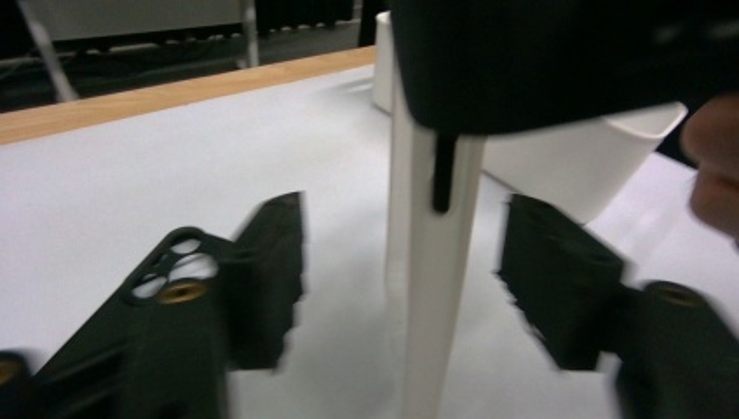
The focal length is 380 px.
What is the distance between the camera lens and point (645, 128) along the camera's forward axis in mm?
335

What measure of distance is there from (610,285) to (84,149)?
1.245 feet

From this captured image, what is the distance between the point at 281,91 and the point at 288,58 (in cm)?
177.5

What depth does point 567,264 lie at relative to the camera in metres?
0.078

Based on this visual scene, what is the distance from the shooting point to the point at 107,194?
28.0 centimetres

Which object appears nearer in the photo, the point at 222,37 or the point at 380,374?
the point at 380,374

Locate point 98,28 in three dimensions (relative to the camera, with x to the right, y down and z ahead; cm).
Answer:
(-97.6, -65.3, 135.6)

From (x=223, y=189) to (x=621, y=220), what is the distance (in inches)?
13.54

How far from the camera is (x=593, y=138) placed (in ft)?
0.897

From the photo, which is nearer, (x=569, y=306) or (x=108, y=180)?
(x=569, y=306)

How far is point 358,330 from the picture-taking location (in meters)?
0.224

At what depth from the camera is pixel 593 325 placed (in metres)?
0.078

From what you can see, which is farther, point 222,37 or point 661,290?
point 222,37

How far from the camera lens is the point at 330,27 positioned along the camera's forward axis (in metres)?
2.460

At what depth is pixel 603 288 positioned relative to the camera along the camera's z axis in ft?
0.246

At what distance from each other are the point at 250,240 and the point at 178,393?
0.111 ft

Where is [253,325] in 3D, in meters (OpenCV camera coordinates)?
(-0.023, 0.023, 0.075)
